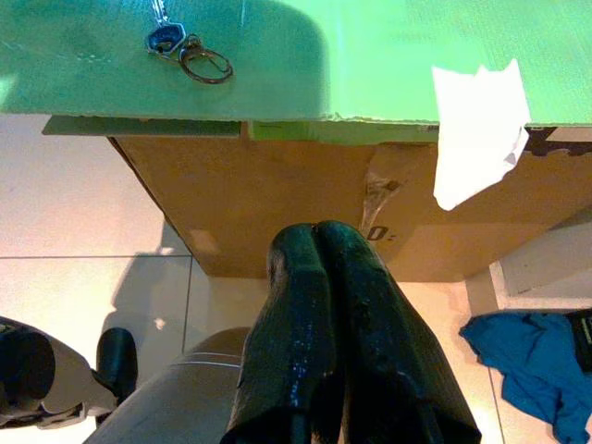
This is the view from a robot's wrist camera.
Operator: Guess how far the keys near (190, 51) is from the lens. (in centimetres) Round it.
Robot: 19 cm.
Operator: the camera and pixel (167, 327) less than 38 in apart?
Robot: Yep.
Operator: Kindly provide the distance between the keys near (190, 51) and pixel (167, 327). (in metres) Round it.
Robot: 0.61 m.
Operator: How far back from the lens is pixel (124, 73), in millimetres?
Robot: 186 mm.
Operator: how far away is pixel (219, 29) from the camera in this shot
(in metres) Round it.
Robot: 0.20 m.
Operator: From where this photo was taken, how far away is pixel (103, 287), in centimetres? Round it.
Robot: 72 cm.
